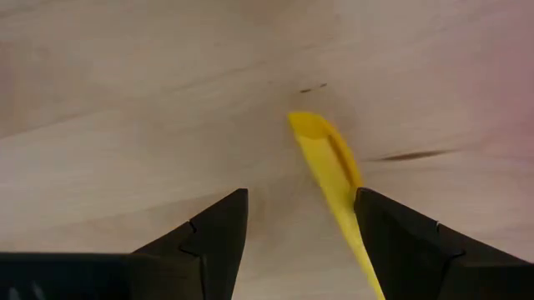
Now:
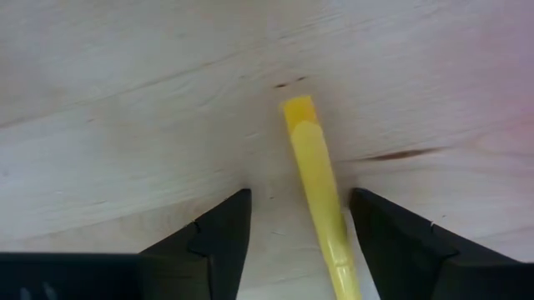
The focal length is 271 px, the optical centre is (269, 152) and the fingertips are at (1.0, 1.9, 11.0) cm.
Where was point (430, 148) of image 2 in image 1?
[439, 151]
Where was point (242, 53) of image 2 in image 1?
[269, 62]
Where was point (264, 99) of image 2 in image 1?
[289, 103]
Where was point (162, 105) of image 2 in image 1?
[193, 107]
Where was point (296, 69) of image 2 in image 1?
[318, 77]
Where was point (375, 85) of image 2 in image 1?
[389, 92]
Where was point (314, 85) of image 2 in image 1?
[334, 91]
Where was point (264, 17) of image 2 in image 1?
[289, 31]
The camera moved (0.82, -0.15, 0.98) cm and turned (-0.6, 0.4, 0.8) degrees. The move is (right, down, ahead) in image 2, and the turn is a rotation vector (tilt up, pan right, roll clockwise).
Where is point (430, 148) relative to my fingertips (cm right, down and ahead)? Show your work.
Same point in image 1: (439, 151)
Lens distortion: small
With the camera's turn undone = (439, 151) rotated by (0.6, -0.4, -0.8) degrees = (436, 146)
Parallax in x = 436 − 430 = 6 px, too small to triangulate
Depth ≈ 10.5 cm
Right of the camera = (x − centre x) × depth / focal length = (430 − 269) × 10.5 / 271 = 6.2 cm
Down from the camera = (y − centre y) × depth / focal length = (148 − 152) × 10.5 / 271 = -0.2 cm
From the fingertips = (right, down, depth) − fingertips = (6.2, -0.2, 10.5) − (1.0, 1.9, 11.0) = (5.2, -2.1, -0.5) cm
Between the fingers? no
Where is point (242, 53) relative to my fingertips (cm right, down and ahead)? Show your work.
Same point in image 1: (269, 62)
Lens distortion: small
With the camera's turn undone = (269, 62) rotated by (0.6, -0.4, -0.8) degrees = (266, 59)
Parallax in x = 266 − 242 = 24 px
Pixels from centre = 266 − 269 = -3 px
Depth = (focal length × move right − pixels from centre × move ahead) / parallax = (271 × 0.82 − (-3) × 0.98) / 24 = (222.22 − (-2.94)) / 24 = 225.16 / 24 = 9.4 cm
Right of the camera = (x − centre x) × depth / focal length = (242 − 269) × 9.4 / 271 = -0.9 cm
Down from the camera = (y − centre y) × depth / focal length = (53 − 152) × 9.4 / 271 = -3.4 cm
From the fingertips = (right, down, depth) − fingertips = (-0.9, -3.4, 9.4) − (1.0, 1.9, 11.0) = (-1.9, -5.3, -1.6) cm
Between the fingers? no
